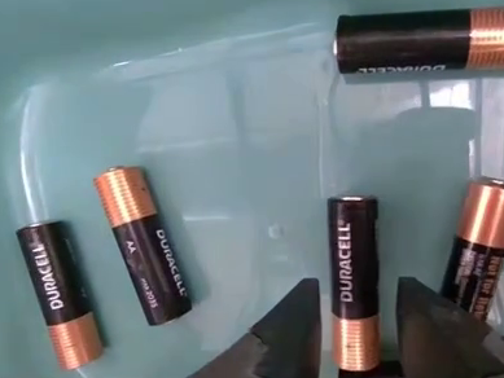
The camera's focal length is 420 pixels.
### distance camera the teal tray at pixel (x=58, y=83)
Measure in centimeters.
~12.8 cm

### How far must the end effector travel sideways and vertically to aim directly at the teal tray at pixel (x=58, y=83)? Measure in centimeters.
left by 8.9 cm; up by 5.2 cm

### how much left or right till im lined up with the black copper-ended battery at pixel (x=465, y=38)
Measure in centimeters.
right by 2.4 cm

